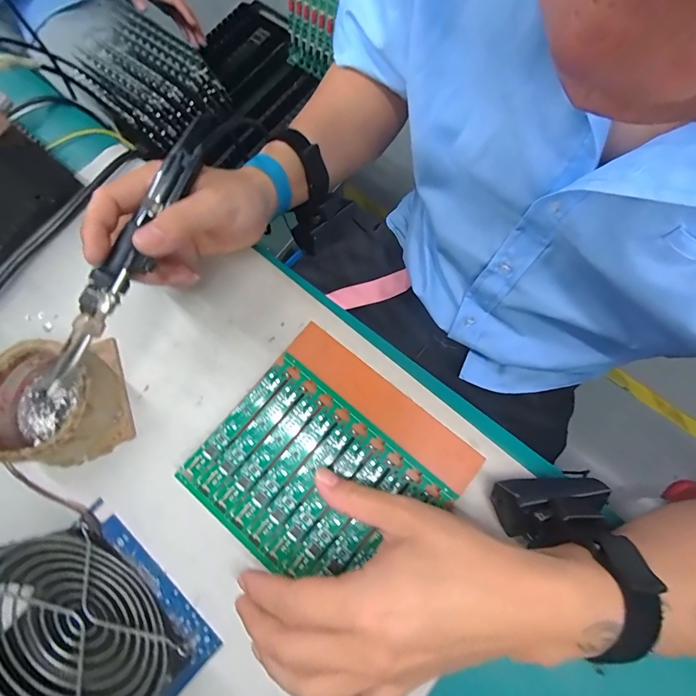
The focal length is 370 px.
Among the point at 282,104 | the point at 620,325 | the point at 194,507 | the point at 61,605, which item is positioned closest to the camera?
the point at 61,605

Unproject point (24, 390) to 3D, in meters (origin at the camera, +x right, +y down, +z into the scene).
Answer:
(-0.258, 0.034, 0.298)

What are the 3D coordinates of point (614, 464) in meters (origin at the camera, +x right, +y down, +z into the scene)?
(0.731, 0.318, 1.026)

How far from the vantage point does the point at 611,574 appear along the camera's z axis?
194 millimetres

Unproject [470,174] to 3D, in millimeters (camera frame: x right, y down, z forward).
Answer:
(109, -154, 334)

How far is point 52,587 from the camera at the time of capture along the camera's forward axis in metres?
0.210

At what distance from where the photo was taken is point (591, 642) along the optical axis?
0.615ft

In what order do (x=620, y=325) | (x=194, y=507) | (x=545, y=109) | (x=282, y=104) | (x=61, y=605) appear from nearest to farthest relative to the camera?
(x=61, y=605), (x=545, y=109), (x=194, y=507), (x=620, y=325), (x=282, y=104)

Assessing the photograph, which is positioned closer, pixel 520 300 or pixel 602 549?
pixel 602 549

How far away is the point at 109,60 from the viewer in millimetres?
595

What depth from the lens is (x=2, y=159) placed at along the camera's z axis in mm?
282

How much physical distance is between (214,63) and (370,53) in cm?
55.4

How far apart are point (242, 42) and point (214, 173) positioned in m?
0.669

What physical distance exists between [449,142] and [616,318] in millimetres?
216

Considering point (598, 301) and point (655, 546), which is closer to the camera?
point (655, 546)

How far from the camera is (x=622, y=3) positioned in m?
0.060

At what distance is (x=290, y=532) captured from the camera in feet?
0.858

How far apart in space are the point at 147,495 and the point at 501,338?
0.380 m

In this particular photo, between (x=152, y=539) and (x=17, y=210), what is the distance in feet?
0.944

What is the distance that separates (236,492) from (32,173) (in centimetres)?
30.1

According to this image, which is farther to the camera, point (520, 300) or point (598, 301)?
point (520, 300)

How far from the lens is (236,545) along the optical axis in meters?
0.270

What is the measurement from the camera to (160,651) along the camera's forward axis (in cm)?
22.9
